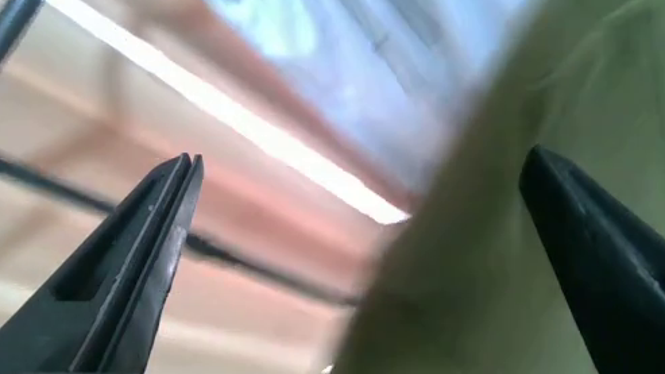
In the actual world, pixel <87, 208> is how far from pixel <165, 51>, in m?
Straight line: 0.244 m.
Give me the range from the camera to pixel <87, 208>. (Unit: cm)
Looks like 60.5 cm.
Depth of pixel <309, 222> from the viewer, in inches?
Estimated at 33.5 in.
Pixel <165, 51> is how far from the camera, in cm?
Maybe 55.5 cm.
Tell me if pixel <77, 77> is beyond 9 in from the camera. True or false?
true
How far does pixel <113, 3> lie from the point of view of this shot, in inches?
It's 19.7 in away.
